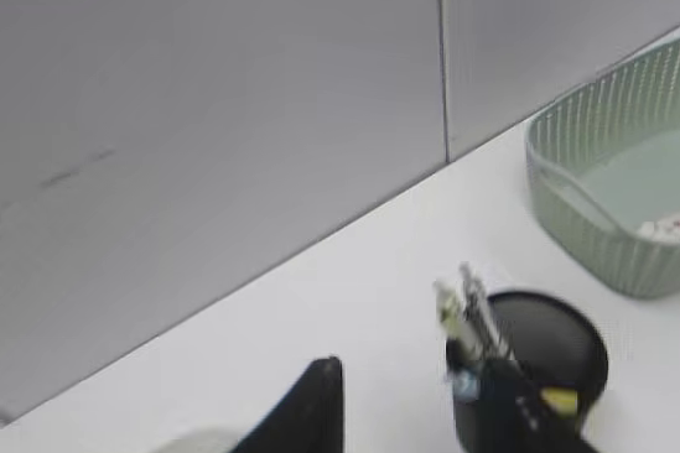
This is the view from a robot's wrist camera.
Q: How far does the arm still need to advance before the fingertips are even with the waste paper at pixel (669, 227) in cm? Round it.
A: 32 centimeters.
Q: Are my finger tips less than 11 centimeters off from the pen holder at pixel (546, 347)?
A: No.
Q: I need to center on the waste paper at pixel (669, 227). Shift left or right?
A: Right.
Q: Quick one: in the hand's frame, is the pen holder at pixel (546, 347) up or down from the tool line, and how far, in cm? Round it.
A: Down: 10 centimeters.
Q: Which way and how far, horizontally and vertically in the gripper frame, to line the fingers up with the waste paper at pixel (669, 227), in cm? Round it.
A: Right: 19 centimeters, then down: 7 centimeters.
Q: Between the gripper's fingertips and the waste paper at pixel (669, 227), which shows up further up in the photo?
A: The waste paper at pixel (669, 227).
